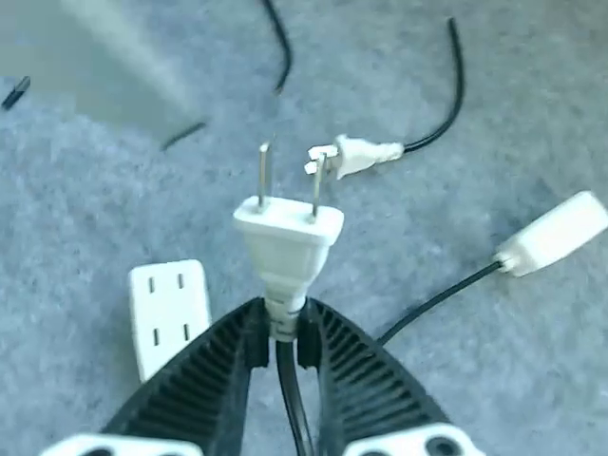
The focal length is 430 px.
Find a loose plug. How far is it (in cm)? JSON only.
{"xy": [356, 155], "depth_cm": 21.8}
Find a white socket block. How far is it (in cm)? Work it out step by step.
Position in the image: (169, 313)
Edge pixels: (131, 325), (210, 314)
Apparent size = √((210 − 131)² + (325 − 314)²) = 80 px
Physical size ≈ 3.1 cm
Depth = focal length × physical size ÷ apparent size = 430 × 3.1 ÷ 80 = 16.7 cm
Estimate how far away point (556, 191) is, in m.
0.242
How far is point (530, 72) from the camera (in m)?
0.272
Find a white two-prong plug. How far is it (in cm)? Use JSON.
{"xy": [288, 237], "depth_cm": 9.5}
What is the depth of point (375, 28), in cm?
27.0
